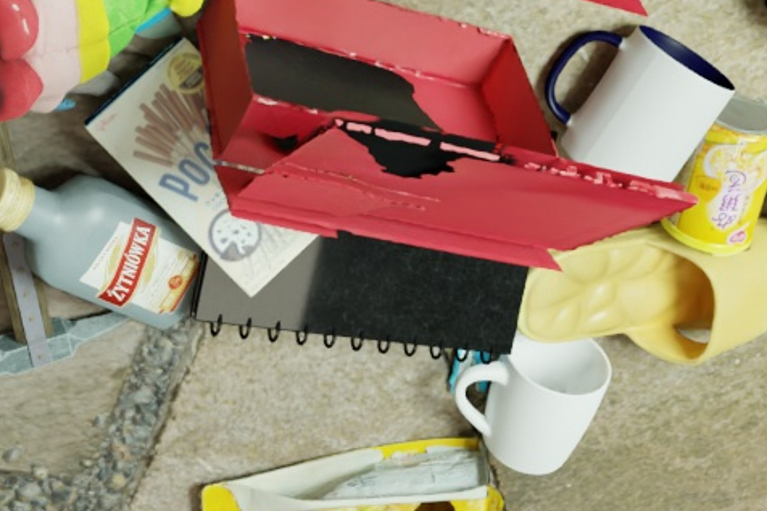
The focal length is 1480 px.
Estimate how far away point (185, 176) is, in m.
0.902
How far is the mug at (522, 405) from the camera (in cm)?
109.8
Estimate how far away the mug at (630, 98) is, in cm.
100.7
